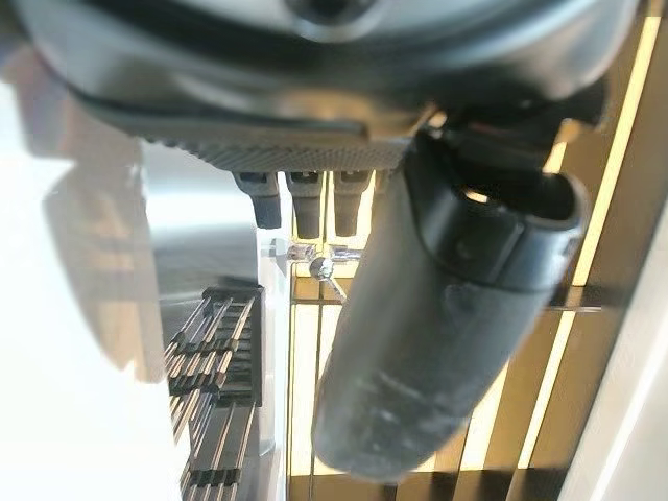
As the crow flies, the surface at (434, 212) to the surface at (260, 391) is 25.9 inches.
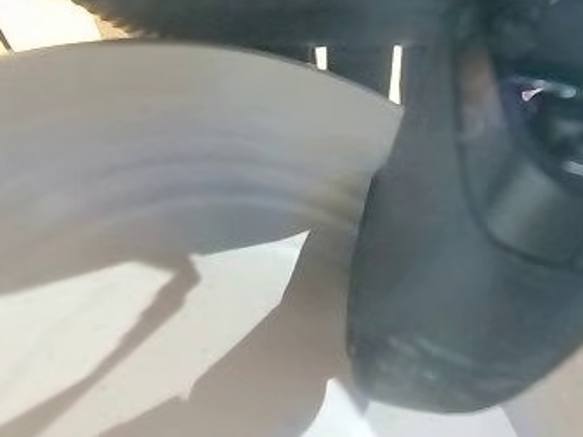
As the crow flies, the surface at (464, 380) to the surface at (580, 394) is 2.0 inches.
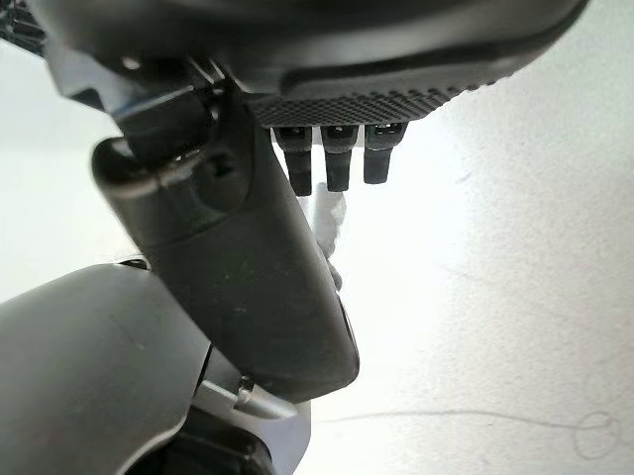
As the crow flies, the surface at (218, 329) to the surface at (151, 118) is 2.0 inches.
